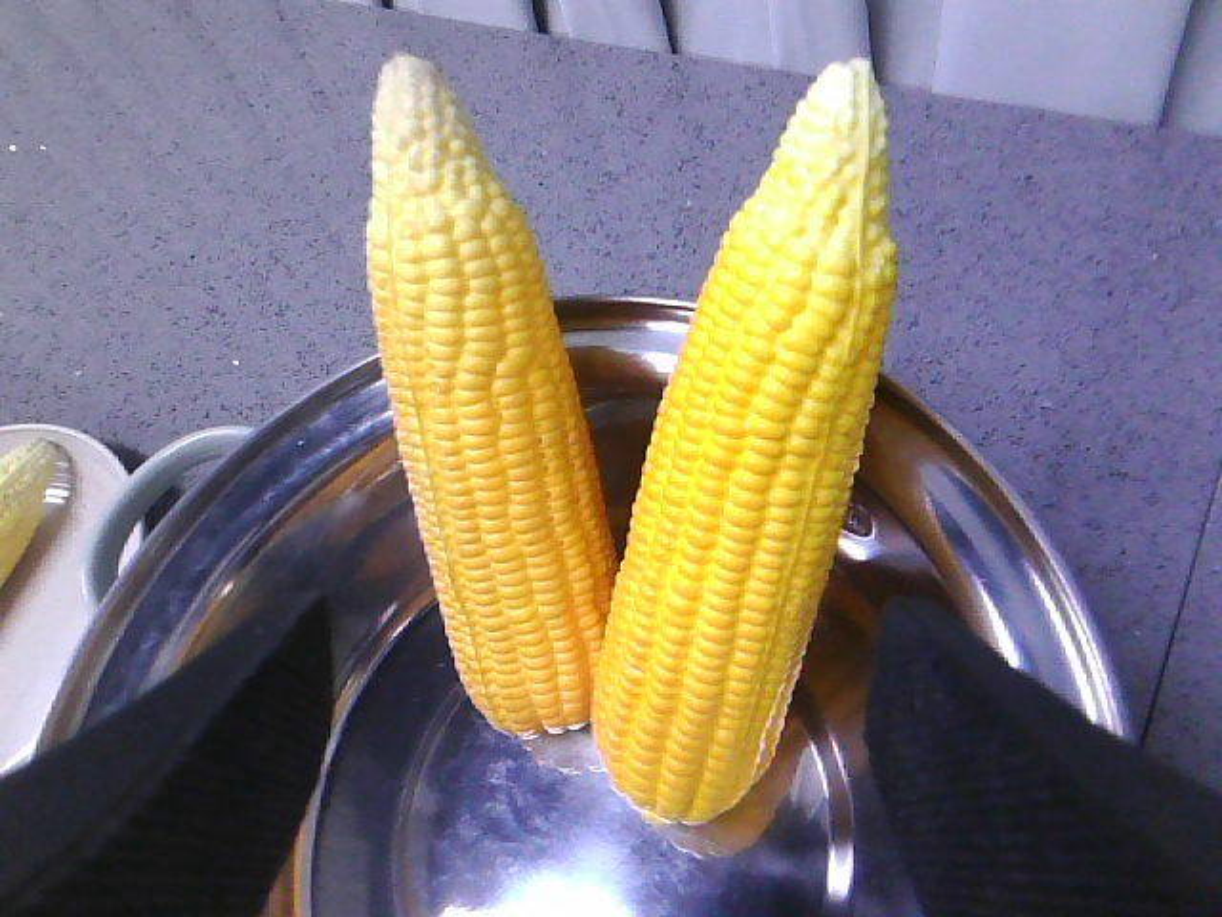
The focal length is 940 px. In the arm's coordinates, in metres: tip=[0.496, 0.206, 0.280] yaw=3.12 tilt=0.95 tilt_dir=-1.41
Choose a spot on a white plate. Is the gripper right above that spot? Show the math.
White plate: at (44, 606)
Going straight down, the gripper lands at: (762, 865)
Offset right in the image ≈ -0.309 m
Offset up in the image ≈ 0.116 m
Image right, in the arm's axes = (cos(yaw), sin(yaw)) = (cos(3.12), sin(3.12)) = (-1.000, 0.022)
Image up, in the arm's axes = (-sin(yaw), cos(yaw)) = (-0.022, -1.000)
Move = offset right × image right + offset up × image up = -0.309 × (-1.000, 0.022) + 0.116 × (-0.022, -1.000) = (0.306, -0.123) m
Target = tip + move = (0.496, 0.206) + (0.306, -0.123) = (0.802, 0.083) m
Length of the move = √(0.306² + (-0.123)²) = 0.330 m
Lined up (within 0.02 m)? 0.330 ≥ 0.02, so no
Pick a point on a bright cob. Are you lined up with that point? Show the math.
Bright cob: at (739, 505)
Going straight down, the gripper lands at: (762, 865)
Offset right in the image ≈ 0.012 m, after correcting for the viewing angle (in raw pixels, the point is left of the landing spot)
Offset up in the image ≈ 0.051 m
Image right, in the arm's axes = (cos(yaw), sin(yaw)) = (cos(3.12), sin(3.12)) = (-1.000, 0.022)
Image up, in the arm's axes = (-sin(yaw), cos(yaw)) = (-0.022, -1.000)
Move = offset right × image right + offset up × image up = 0.012 × (-1.000, 0.022) + 0.051 × (-0.022, -1.000) = (-0.013, -0.051) m
Target = tip + move = (0.496, 0.206) + (-0.013, -0.051) = (0.483, 0.155) m
Length of the move = √((-0.013)² + (-0.051)²) = 0.053 m
Lined up (within 0.02 m)? 0.053 ≥ 0.02, so no
